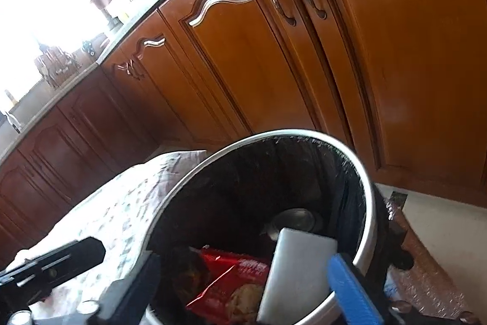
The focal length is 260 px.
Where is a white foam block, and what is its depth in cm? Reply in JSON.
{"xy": [298, 277], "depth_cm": 18.2}
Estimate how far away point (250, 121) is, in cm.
81.4
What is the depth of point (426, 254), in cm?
34.4
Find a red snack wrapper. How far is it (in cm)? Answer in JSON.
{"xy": [232, 292], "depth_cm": 19.7}
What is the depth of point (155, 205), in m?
0.30
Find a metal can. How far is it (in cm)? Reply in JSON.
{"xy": [298, 218], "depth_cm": 27.5}
